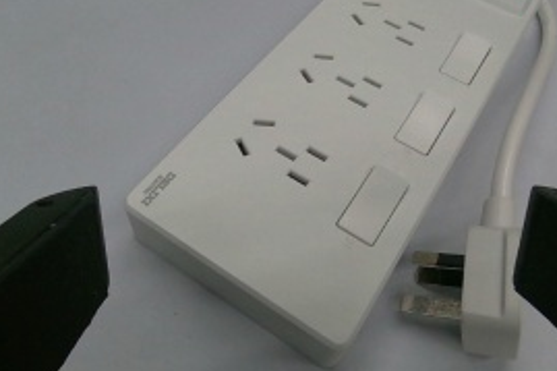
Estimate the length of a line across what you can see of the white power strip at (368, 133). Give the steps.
Actual size ≈ 8.5 cm
Edge pixels: (263, 62), (441, 183)
Size in pixels = sqrt((441 - 263)^2 + (183 - 62)^2) = 215 px
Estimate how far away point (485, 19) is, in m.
0.207
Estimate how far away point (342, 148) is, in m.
0.164
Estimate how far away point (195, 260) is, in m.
0.145
